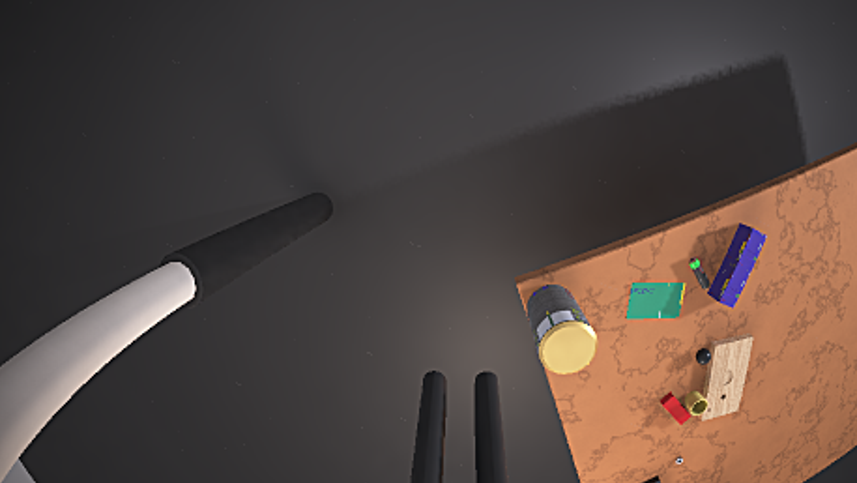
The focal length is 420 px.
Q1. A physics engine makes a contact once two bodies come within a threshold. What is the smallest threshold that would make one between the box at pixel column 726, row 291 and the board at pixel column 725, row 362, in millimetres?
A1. 70

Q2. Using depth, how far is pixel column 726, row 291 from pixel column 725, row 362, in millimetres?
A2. 140

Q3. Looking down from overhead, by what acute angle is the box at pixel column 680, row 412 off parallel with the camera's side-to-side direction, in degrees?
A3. 45

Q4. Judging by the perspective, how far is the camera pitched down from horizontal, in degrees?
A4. 74

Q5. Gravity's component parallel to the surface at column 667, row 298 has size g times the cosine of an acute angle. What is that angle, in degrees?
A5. 90

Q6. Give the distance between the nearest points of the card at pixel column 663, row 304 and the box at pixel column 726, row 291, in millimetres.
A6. 42

